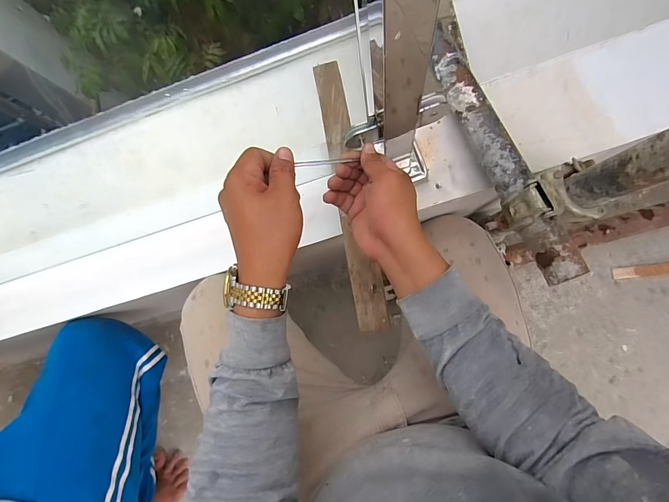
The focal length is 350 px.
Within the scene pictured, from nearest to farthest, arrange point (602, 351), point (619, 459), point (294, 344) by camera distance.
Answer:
point (619, 459) → point (294, 344) → point (602, 351)

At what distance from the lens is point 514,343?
1.063 feet

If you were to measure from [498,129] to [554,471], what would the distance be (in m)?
0.393

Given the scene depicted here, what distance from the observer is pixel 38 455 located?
0.530 m

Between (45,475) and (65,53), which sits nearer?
(45,475)

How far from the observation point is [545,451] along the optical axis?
0.289 meters

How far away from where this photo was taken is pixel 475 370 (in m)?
0.321

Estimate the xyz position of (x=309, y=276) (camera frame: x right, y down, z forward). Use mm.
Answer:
(-59, 63, 845)

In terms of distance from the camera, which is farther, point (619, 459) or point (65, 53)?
point (65, 53)

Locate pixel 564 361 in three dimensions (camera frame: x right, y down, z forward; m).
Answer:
(0.503, 0.240, 0.751)

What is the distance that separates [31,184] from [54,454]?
0.930 metres

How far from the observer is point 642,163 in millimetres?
331

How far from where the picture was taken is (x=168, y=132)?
1048mm

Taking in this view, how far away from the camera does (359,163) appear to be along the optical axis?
0.393 meters

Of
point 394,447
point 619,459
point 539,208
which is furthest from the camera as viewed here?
point 539,208

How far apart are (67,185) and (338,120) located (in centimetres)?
103.3

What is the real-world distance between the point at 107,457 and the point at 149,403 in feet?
0.324

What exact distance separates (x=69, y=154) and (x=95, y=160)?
10.0 centimetres

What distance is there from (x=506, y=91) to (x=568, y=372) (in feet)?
2.001

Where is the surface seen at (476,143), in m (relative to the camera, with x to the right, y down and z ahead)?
(0.197, -0.149, 0.478)

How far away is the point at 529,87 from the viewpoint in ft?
1.689

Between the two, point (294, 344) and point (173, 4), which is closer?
point (294, 344)

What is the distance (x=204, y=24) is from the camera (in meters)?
2.165
